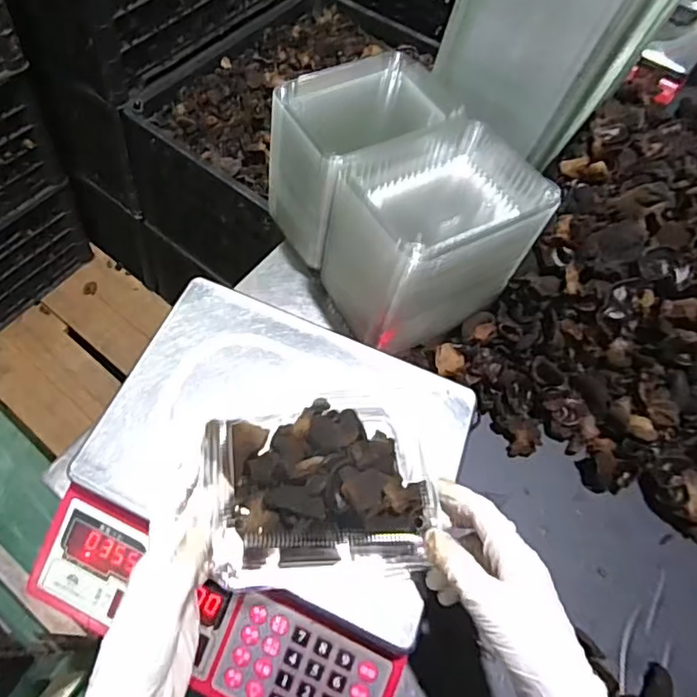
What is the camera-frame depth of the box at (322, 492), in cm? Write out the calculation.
Opposite edges: (206, 477), (430, 478)
Actual size parallel to the image plane ≈ 17.3 cm
Size in pixels = √((430 - 206)² + (478 - 477)²) = 224 px
Focal length ≈ 560 px
Distance from the camera = focal length × actual size / size in pixels = 560 × 17.3 / 224 = 43.2 cm
